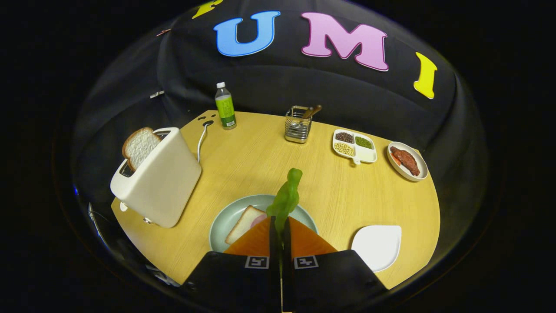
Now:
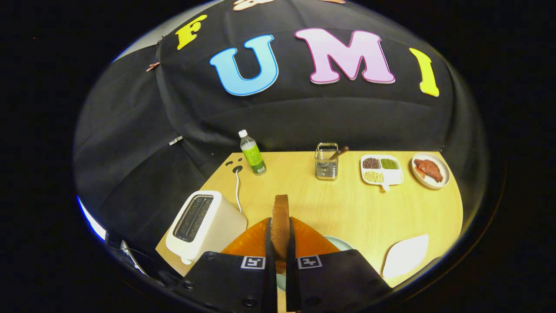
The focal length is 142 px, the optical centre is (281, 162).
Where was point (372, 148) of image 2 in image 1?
[349, 127]
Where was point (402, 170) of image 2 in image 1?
[376, 151]
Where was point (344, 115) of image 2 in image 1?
[327, 88]
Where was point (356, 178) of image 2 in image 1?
[326, 147]
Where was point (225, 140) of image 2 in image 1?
[204, 97]
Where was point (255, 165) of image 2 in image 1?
[225, 117]
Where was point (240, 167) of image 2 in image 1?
[211, 121]
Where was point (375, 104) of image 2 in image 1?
[361, 85]
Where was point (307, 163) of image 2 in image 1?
[279, 125]
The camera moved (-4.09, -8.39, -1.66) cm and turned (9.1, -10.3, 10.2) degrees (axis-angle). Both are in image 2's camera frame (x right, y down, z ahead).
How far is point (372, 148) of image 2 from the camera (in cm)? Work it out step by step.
In image 1: (349, 127)
Lens distortion: too large to triangulate
Estimated depth ≈ 59.3 cm
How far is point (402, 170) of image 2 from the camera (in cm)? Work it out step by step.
In image 1: (376, 151)
Lens distortion: too large to triangulate
Estimated depth ≈ 40.2 cm
